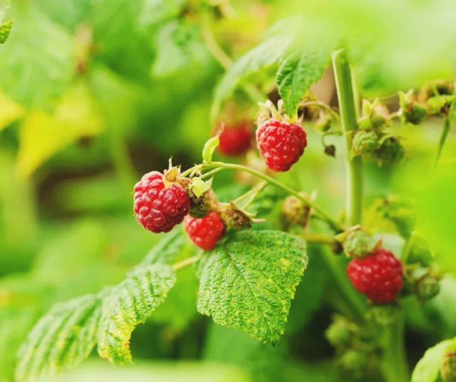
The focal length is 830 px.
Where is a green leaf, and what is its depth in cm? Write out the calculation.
Location: (251, 282)
Opposite edges: (218, 322), (290, 235)
Span in the image = sqrt((290 - 218)^2 + (322 - 235)^2) = 113 px
Real span ≈ 3.6 cm
Depth = focal length * real span / span in the image = 830 * 3.6 / 113 = 26.4 cm
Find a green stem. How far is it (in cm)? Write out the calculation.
Location: (348, 133)
Opposite edges: (341, 49), (356, 223)
Span in the image = sqrt((356 - 341)^2 + (223 - 49)^2) = 175 px
Real span ≈ 5.9 cm
Depth = focal length * real span / span in the image = 830 * 5.9 / 175 = 28.0 cm
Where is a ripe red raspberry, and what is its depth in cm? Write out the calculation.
Location: (159, 202)
Opposite edges: (144, 174), (172, 228)
Span in the image = sqrt((172 - 144)^2 + (228 - 174)^2) = 61 px
Real span ≈ 1.9 cm
Depth = focal length * real span / span in the image = 830 * 1.9 / 61 = 25.9 cm
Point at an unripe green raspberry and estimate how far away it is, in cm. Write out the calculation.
Location: (296, 210)
Opposite edges: (288, 196), (305, 226)
Span in the image = sqrt((305 - 288)^2 + (226 - 196)^2) = 34 px
Real span ≈ 1.3 cm
Depth = focal length * real span / span in the image = 830 * 1.3 / 34 = 31.7 cm
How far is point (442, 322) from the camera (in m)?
0.355
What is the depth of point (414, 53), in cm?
18.6
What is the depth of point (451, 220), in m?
0.179
